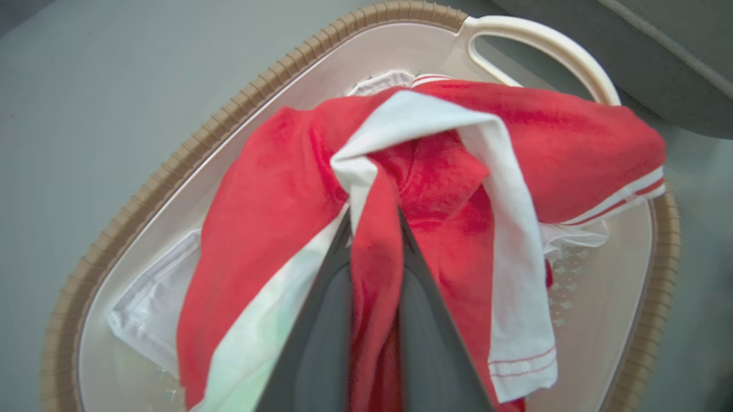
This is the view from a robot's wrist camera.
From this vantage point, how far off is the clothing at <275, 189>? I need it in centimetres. 9.9
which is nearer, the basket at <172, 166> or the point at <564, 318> basket at <172, 166>
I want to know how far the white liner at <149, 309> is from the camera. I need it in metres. 0.135
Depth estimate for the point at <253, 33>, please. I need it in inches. 12.9
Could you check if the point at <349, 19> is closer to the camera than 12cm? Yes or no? no
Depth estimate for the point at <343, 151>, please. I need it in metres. 0.080
